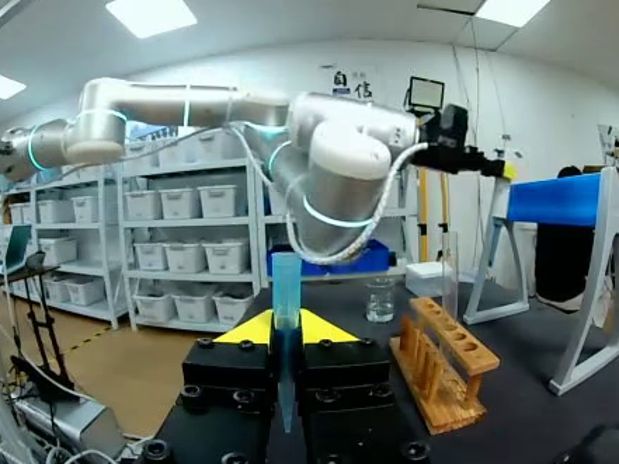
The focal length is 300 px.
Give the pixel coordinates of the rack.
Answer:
(447,366)

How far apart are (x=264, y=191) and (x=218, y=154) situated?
17.32 inches

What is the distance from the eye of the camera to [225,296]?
2228mm

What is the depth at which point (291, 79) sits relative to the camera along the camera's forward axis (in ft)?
8.181

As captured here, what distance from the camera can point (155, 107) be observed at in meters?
0.521

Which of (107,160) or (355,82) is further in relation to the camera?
(355,82)

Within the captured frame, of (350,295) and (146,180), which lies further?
(146,180)

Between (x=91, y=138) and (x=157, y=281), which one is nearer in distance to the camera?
(x=91, y=138)

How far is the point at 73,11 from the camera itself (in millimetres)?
1269

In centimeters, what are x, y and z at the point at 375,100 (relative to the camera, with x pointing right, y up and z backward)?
(62.3, 119.4, -248.2)

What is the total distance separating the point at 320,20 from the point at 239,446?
2811 mm

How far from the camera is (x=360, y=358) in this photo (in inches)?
3.91

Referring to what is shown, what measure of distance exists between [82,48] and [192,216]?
2112mm

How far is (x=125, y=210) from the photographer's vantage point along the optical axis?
217.1 centimetres

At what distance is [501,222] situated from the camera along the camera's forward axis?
1.528 feet

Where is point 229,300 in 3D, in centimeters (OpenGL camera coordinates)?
(-59.3, -52.5, -213.7)

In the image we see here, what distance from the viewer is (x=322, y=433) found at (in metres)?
0.075

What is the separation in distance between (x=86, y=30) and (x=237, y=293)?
273.0 cm
